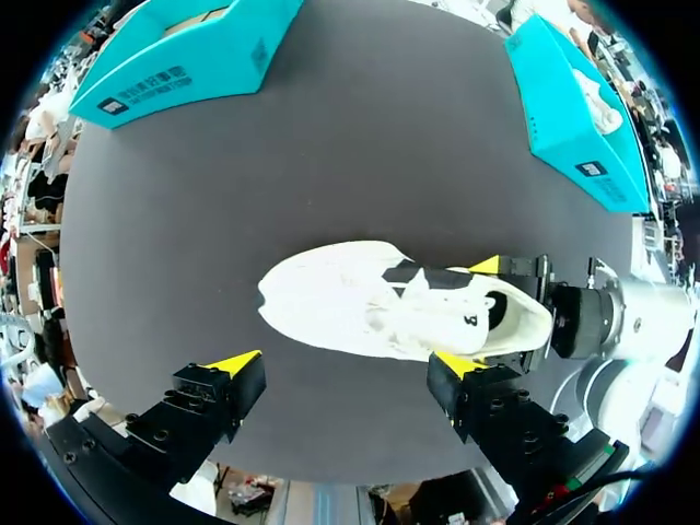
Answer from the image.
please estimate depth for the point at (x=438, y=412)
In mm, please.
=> 286 millimeters
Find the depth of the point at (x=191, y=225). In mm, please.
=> 238 millimeters
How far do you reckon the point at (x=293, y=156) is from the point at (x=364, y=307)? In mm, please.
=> 182 millimeters
